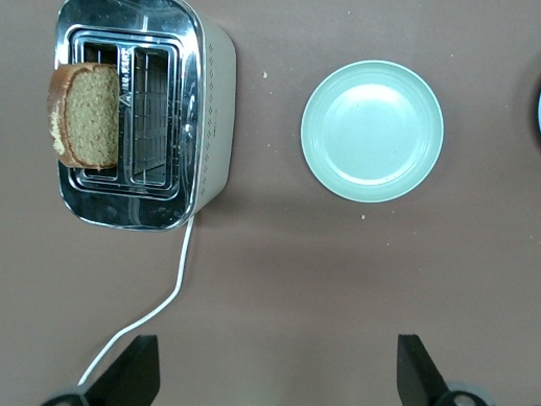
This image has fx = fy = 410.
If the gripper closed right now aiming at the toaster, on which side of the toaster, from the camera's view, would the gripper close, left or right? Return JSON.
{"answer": "right"}
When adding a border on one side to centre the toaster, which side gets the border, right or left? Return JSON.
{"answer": "left"}
